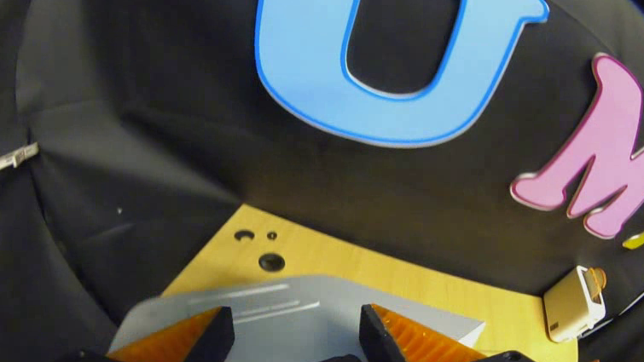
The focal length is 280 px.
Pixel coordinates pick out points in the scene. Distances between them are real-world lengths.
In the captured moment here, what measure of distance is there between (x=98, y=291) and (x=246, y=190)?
1.814 feet

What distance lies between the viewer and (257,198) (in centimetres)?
57.5

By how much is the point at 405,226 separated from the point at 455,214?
102 mm

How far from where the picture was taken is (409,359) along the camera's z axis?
8.5 cm

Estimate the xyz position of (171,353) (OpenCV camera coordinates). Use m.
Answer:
(-0.061, 0.080, 0.078)

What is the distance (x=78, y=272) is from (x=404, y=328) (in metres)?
0.753

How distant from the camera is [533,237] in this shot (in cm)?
40.2

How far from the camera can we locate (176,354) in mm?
78

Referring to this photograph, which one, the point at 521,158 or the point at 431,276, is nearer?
the point at 521,158

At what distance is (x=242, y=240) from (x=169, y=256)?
253mm

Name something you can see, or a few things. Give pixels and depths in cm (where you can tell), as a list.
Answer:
- rice cooker [300, 339]
- wooden table [351, 266]: 58.2 cm

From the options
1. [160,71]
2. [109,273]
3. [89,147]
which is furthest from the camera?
[109,273]

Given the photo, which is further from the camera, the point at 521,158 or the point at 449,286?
the point at 449,286

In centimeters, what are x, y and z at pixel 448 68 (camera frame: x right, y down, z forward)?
(14.5, -14.6, 26.4)

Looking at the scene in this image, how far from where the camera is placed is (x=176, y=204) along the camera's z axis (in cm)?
58.7

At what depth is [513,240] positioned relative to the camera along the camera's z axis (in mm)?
428

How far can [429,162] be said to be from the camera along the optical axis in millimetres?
366

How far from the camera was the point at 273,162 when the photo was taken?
452 millimetres
